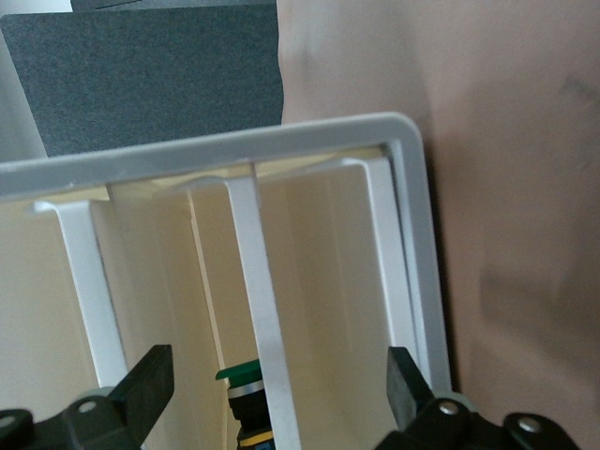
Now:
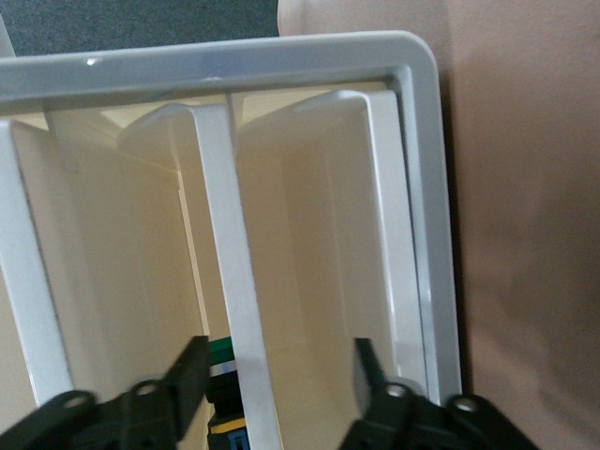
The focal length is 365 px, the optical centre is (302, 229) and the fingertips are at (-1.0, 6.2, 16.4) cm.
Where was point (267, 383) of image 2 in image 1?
[290, 399]
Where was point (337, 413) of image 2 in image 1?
[347, 423]
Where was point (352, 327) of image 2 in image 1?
[356, 340]
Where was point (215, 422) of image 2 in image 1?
[243, 436]
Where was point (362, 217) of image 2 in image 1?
[363, 253]
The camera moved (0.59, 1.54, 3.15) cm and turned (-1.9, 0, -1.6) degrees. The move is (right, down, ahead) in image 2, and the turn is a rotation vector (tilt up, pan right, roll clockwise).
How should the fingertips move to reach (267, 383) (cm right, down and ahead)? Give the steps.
In image 1: (290, 399)
Lens distortion: small
Without the rotation = (290, 399) rotated by (1.9, 0, 1.6) degrees = (286, 384)
Parallax in x = 286 − 267 = 19 px
Pixels from centre = 286 − 302 = -16 px
Depth = (focal length × move right − pixels from centre × move ahead) ÷ parallax = (365 × 0.59 − (-16) × 3.15) ÷ 19 = (215.35 − (-50.4)) ÷ 19 = 265.75 ÷ 19 = 14.0 cm
Right of the camera = (x − centre x) × depth ÷ focal length = (267 − 302) × 14.0 ÷ 365 = -1.3 cm
Down from the camera = (y − centre y) × depth ÷ focal length = (383 − 229) × 14.0 ÷ 365 = 5.9 cm
Offset = (right, down, depth) − fingertips = (-1.3, 5.9, 14.0) − (-1.0, 6.2, 16.4) = (-0.3, -0.3, -2.4) cm
Would the fingertips close on that exact spot? yes
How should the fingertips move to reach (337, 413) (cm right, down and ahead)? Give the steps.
In image 1: (347, 423)
Lens distortion: small
Without the rotation = (347, 423) rotated by (1.9, 0, 1.6) degrees = (341, 409)
Parallax in x = 341 − 337 = 4 px, too small to triangulate
Depth ≈ 34.0 cm
Right of the camera ≈ 3.3 cm
Down from the camera ≈ 17.4 cm
Offset = (right, down, depth) − fingertips = (3.3, 17.4, 34.0) − (-1.0, 6.2, 16.4) = (4.3, 11.2, 17.6) cm
Would the fingertips close on that exact spot? no
